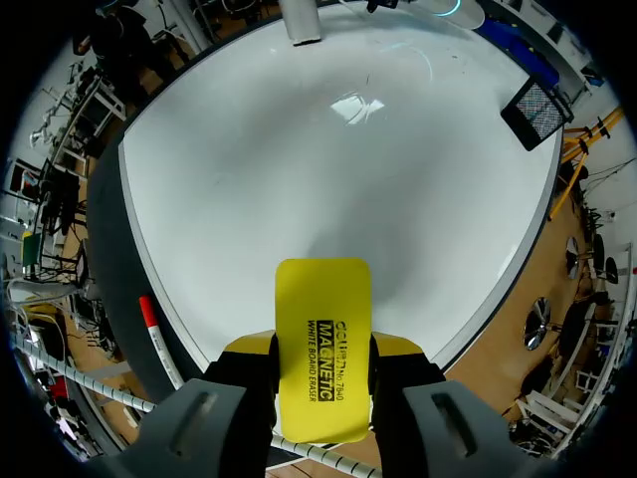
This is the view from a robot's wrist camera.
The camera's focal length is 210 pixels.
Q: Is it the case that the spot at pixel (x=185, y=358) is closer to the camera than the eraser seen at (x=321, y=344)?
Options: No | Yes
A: No
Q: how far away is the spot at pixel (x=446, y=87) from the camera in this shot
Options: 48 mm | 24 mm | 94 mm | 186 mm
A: 186 mm
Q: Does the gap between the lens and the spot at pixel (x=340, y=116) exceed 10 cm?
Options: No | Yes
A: Yes
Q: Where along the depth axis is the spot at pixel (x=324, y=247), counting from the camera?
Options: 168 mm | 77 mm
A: 168 mm
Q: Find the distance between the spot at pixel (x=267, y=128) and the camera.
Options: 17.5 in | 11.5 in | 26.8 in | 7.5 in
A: 7.5 in
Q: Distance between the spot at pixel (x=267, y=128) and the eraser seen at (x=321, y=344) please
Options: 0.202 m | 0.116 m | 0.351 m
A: 0.202 m
